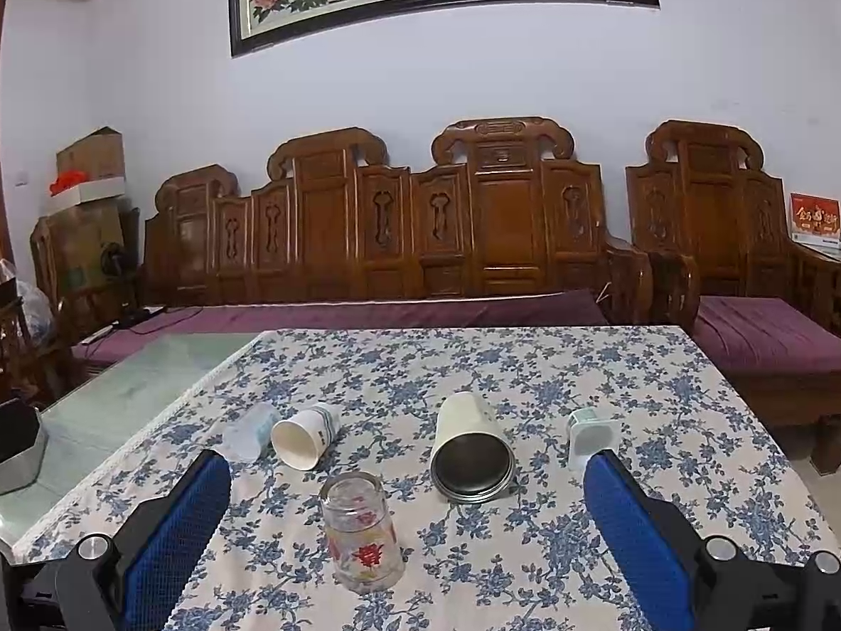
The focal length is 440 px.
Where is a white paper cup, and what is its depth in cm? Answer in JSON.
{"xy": [303, 435], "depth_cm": 52.0}
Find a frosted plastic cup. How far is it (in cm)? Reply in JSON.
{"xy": [250, 432], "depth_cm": 55.0}
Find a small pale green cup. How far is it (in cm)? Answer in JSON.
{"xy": [589, 438], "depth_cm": 47.0}
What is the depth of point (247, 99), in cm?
164.6
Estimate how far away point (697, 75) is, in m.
1.169
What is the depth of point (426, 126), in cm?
152.7
